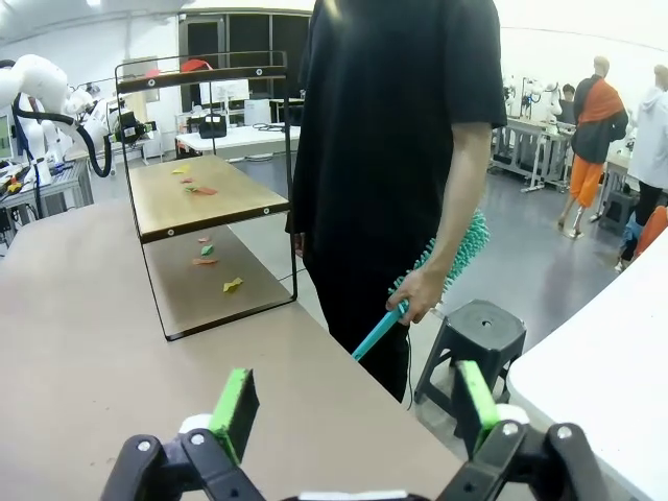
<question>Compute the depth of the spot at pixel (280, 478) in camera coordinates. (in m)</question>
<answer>0.3</answer>
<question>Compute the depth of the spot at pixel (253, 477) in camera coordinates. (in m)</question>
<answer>0.3</answer>
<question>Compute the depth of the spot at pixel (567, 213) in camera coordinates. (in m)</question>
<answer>2.9</answer>
